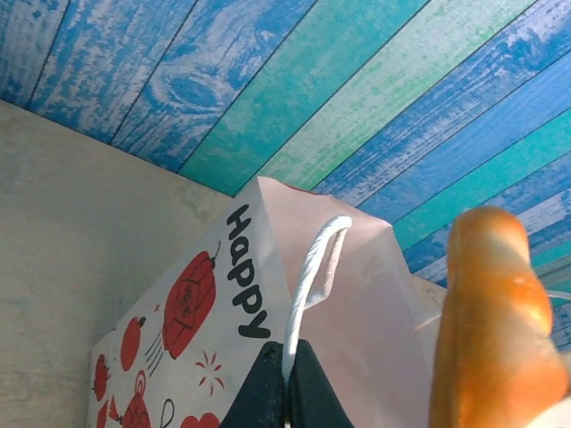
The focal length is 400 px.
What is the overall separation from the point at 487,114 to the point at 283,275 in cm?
49.3

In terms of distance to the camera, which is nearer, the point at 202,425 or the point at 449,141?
the point at 202,425

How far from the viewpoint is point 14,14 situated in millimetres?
374

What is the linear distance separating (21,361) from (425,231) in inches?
25.91

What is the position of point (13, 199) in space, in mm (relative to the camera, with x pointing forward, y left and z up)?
(372, 259, 14)

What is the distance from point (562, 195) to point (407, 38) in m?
0.475

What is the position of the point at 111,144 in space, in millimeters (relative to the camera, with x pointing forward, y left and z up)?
(505, 222, 89)

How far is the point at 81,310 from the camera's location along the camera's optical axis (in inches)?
14.17

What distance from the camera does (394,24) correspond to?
1.415ft

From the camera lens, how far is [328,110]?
1.674ft

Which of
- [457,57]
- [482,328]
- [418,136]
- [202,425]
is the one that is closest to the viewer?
[482,328]

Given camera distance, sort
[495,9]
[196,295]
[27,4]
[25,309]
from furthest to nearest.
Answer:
[495,9]
[27,4]
[25,309]
[196,295]

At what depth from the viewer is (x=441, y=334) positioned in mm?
133

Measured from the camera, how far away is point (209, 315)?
20.4 cm

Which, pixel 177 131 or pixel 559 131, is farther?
pixel 559 131

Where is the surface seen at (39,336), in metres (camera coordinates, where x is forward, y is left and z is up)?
(0.326, 0.207, -0.103)

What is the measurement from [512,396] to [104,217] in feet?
1.355

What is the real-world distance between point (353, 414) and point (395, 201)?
46.4cm

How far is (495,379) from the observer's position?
0.373ft

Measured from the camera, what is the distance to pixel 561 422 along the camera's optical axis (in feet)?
0.382

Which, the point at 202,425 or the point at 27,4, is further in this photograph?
the point at 27,4

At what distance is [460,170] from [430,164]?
0.187ft

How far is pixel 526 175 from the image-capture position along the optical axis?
655mm
